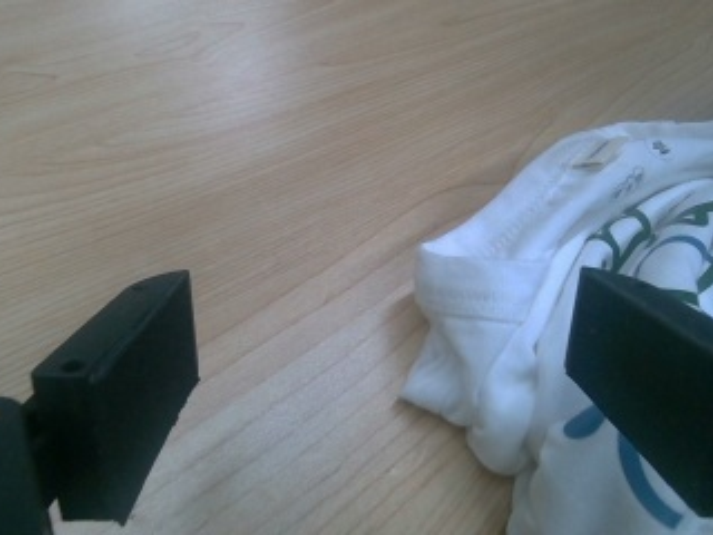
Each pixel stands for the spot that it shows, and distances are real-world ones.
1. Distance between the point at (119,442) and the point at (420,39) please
277 millimetres
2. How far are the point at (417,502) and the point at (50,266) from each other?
144 millimetres
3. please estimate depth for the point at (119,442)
66 millimetres
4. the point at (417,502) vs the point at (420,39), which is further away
the point at (420,39)
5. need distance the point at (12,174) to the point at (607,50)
337 millimetres
